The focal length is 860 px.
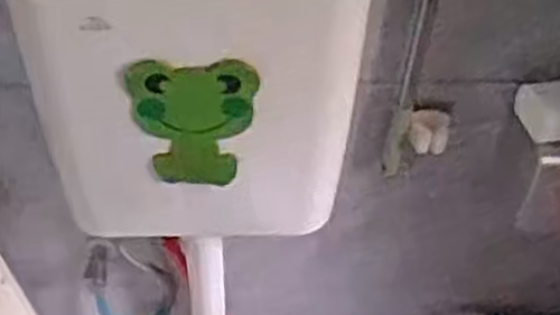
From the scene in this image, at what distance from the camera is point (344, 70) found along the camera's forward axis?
88.9 cm

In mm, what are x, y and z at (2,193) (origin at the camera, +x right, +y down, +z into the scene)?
(-376, 49, 1143)

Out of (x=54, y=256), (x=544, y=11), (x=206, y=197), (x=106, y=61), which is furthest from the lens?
(x=54, y=256)

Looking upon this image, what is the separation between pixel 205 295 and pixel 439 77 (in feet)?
1.434

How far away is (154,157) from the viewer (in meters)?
0.926

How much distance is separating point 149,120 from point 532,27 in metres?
0.524

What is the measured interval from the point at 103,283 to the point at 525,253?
60.8cm

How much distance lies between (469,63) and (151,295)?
0.559 metres

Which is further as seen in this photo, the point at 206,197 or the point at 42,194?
the point at 42,194

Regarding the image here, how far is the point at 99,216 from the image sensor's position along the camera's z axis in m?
1.019

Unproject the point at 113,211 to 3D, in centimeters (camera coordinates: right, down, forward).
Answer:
(-19.7, 6.4, 100.8)

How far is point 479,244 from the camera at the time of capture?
51.54 inches

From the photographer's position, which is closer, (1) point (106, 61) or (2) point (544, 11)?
(1) point (106, 61)

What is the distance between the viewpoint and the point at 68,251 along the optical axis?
125.3 cm

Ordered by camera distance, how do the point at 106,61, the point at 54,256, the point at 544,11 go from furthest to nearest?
1. the point at 54,256
2. the point at 544,11
3. the point at 106,61

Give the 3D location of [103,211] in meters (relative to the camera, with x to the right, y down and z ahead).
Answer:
(-0.209, 0.064, 1.010)

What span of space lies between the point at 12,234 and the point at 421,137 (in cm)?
57.6

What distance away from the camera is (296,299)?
1.491 metres

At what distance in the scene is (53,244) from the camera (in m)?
1.235

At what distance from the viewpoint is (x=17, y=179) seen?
3.758 ft

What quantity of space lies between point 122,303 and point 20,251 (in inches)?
6.90

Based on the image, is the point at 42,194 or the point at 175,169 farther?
the point at 42,194

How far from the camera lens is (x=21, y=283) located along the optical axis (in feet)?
4.002
